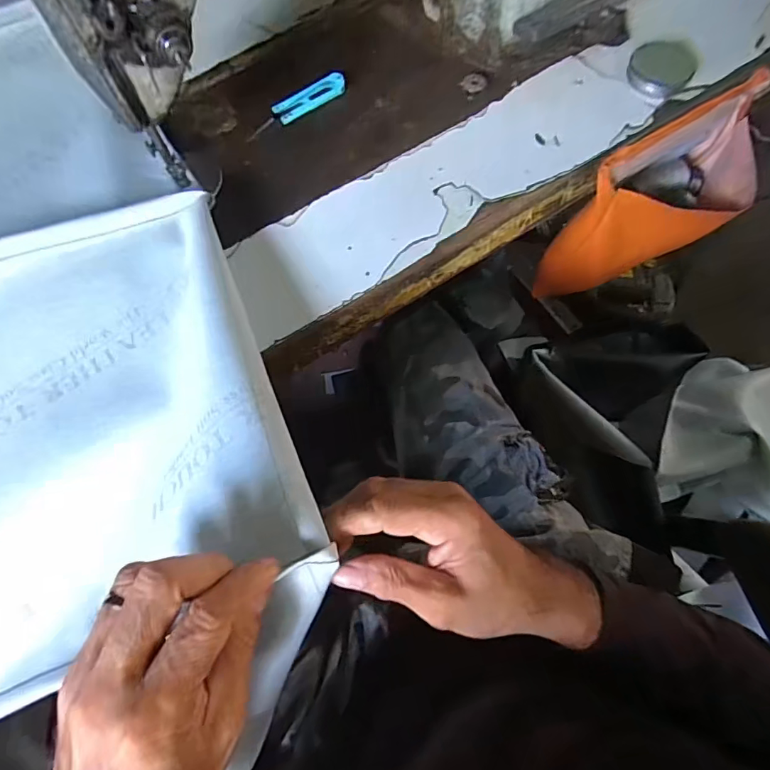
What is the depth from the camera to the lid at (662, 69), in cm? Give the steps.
Opposite edges: (626, 69), (696, 69)
Real size across the view ≈ 6.2 cm
Size in pixels = 696 - 626 = 70 px
Focal length ≈ 480 px
Depth = focal length × real size / size in pixels = 480 × 6.2 / 70 = 42.5 cm
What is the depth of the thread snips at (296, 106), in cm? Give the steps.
Opposite edges: (248, 139), (346, 84)
Real size across the view ≈ 10.1 cm
Size in pixels = √((346 - 248)² + (139 - 84)²) = 112 px
Depth = focal length × real size / size in pixels = 480 × 10.1 / 112 = 43.3 cm
